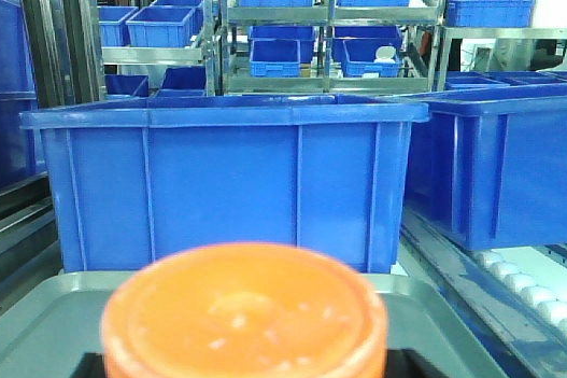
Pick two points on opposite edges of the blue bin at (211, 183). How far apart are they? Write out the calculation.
Real size ≈ 32.1 cm
Endpoints: (50, 183), (402, 184)
Size in pixels = √((402 − 50)² + (184 − 183)²) = 352 px
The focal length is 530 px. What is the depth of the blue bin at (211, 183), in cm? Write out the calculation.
Distance = focal length × real size ÷ size in pixels = 530 × 32.1 ÷ 352 = 48.3 cm
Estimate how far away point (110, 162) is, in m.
0.483
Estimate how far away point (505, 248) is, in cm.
63.5
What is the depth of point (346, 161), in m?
0.476
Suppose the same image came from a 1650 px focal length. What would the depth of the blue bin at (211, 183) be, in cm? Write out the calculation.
Distance = focal length × real size ÷ size in pixels = 1650 × 32.1 ÷ 352 = 150.5 cm
